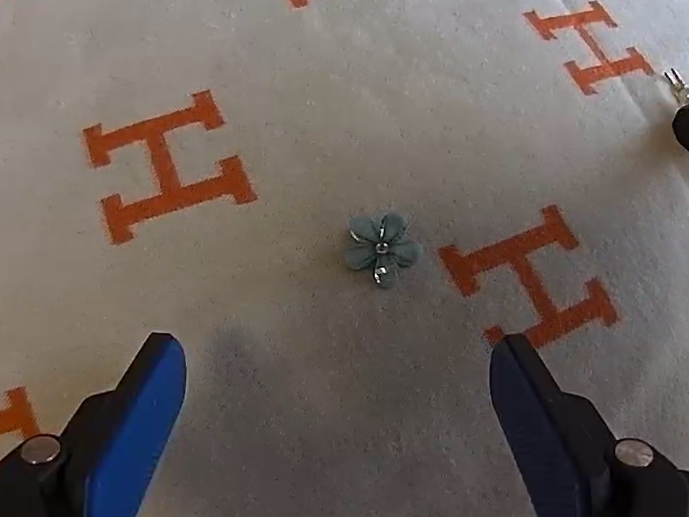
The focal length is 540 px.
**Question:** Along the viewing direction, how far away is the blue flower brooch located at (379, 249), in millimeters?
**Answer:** 157

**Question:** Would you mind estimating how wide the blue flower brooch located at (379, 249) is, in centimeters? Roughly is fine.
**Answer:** 2

